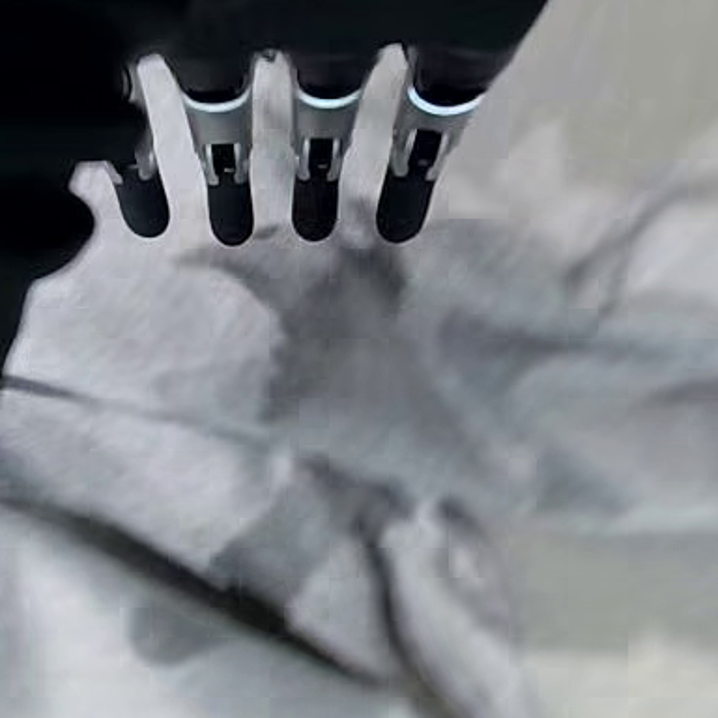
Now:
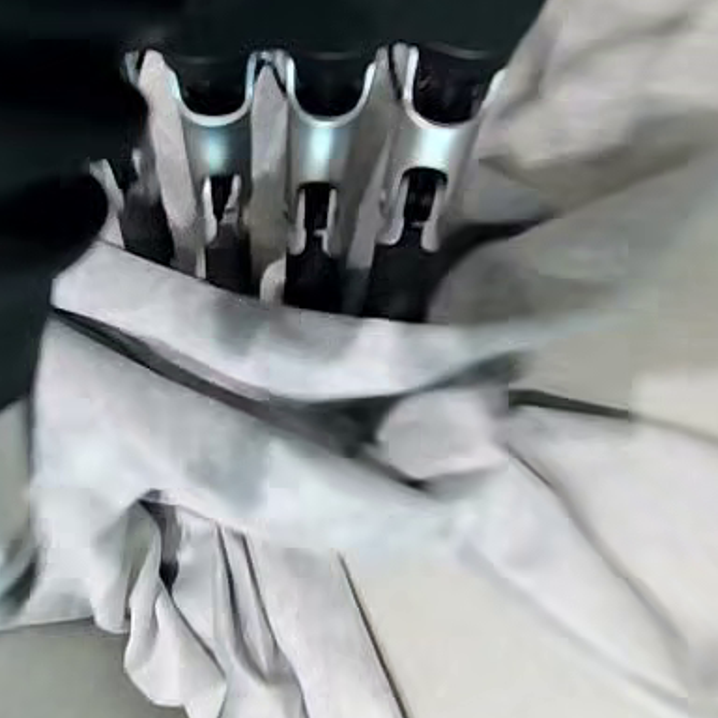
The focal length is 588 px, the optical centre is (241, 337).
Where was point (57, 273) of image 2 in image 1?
on the gripper
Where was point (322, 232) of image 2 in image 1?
moved
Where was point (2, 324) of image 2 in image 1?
on the gripper
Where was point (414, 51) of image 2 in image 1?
on the gripper
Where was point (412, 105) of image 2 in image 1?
on the gripper
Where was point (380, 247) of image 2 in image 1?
on the gripper
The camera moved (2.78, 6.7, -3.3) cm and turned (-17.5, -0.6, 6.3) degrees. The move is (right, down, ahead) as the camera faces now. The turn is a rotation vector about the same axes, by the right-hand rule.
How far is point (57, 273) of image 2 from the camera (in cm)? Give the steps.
Match in image 1: it moves with the camera, so can't triangulate
Depth by eye ≈ 6.1 cm
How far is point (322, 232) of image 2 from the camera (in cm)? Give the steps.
Match in image 1: it moved, so can't triangulate
Depth by eye ≈ 12.2 cm
